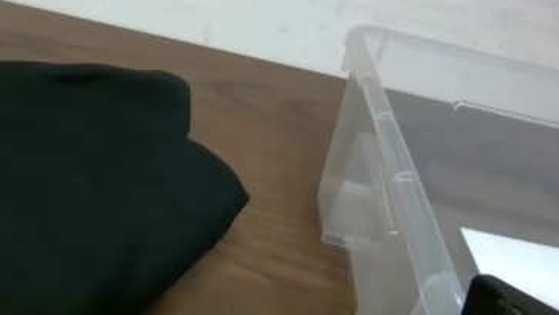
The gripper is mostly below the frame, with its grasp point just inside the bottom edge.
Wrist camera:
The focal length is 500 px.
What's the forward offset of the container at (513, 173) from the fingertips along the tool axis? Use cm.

about 27.6 cm

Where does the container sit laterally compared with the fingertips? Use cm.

right by 24.4 cm

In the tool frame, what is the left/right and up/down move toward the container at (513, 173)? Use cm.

right by 24.4 cm; down by 13.9 cm

